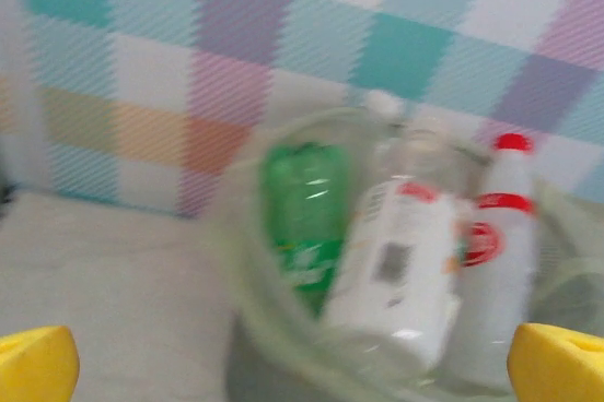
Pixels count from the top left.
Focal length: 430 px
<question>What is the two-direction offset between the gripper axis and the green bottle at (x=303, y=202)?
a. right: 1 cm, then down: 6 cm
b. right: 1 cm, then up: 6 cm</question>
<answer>a</answer>
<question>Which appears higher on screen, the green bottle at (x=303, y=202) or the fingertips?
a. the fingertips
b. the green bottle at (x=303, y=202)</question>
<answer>b</answer>
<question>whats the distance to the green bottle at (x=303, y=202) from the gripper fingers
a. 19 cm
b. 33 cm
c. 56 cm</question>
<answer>a</answer>
